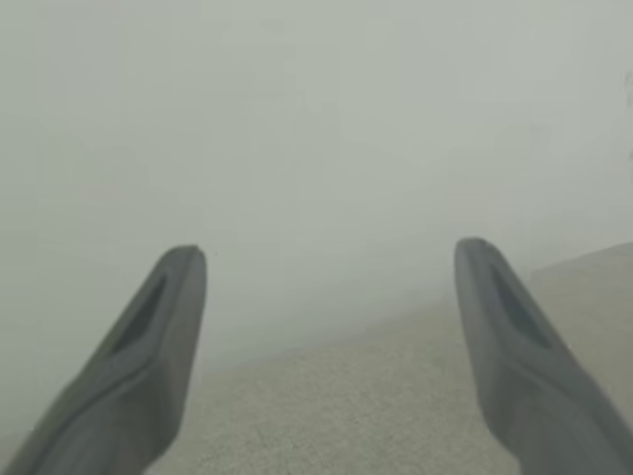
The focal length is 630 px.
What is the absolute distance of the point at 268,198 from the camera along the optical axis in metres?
0.523

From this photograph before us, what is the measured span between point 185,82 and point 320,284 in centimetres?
22.0

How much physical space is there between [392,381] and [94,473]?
30.5cm

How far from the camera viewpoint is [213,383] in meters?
0.371

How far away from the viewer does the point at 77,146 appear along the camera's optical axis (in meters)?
0.436

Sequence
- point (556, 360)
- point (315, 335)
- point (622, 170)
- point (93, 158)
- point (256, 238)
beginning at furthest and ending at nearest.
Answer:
point (622, 170) → point (315, 335) → point (256, 238) → point (93, 158) → point (556, 360)

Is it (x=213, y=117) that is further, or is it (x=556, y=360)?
(x=213, y=117)

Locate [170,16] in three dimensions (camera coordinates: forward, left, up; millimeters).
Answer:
(434, 100, 152)

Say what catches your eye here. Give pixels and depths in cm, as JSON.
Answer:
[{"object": "pale wall", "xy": [186, 31], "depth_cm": 44.3}]

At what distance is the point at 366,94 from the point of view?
0.533m

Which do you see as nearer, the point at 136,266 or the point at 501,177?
the point at 136,266

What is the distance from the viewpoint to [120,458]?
74mm

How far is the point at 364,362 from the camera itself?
0.382 m

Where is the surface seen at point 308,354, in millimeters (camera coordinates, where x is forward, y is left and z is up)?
(397, 4, -73)

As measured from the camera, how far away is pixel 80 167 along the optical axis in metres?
0.441

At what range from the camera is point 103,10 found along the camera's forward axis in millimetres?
413

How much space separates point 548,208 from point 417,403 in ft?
1.426

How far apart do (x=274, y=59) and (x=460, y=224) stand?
27.0cm
